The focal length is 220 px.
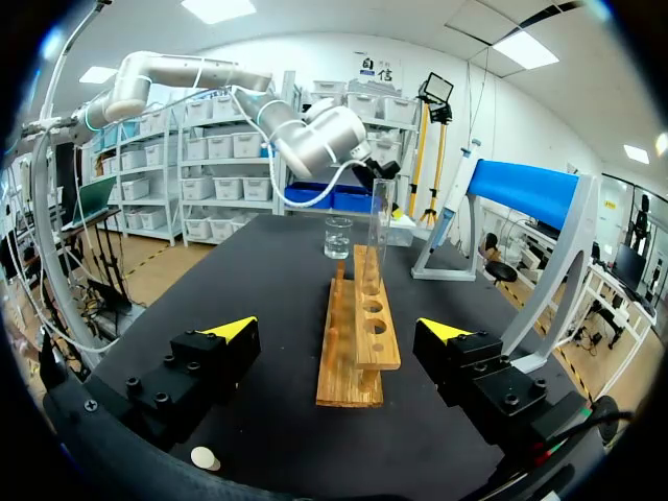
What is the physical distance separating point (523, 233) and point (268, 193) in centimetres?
338.4

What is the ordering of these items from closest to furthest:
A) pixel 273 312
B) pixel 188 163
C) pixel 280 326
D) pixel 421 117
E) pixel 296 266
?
pixel 280 326 < pixel 273 312 < pixel 296 266 < pixel 421 117 < pixel 188 163

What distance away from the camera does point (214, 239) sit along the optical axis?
2.070m

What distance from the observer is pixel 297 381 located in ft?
0.684

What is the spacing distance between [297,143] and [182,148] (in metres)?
2.230

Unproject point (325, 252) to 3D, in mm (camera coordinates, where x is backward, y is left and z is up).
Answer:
(-527, 32, -17)

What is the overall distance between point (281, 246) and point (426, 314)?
380 millimetres

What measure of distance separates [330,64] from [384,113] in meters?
1.020

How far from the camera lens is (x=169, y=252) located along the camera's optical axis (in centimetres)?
193.8

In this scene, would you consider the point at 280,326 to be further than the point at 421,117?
No

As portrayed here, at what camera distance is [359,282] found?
0.263 meters

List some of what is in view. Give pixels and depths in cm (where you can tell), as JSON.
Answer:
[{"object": "clear test tube", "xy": [380, 229]}, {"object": "white stopper", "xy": [206, 457]}, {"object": "wooden rack", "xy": [360, 338], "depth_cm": 17.5}, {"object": "pipette", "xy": [461, 195], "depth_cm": 34.1}, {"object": "beaker", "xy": [338, 238]}]

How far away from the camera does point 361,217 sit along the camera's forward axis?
2280mm

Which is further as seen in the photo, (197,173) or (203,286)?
(197,173)

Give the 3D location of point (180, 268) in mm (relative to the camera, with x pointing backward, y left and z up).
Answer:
(-1682, 1498, -224)

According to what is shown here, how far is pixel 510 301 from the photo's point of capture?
65.52 inches

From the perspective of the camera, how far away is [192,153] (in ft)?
5.883

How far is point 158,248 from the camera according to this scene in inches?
77.33
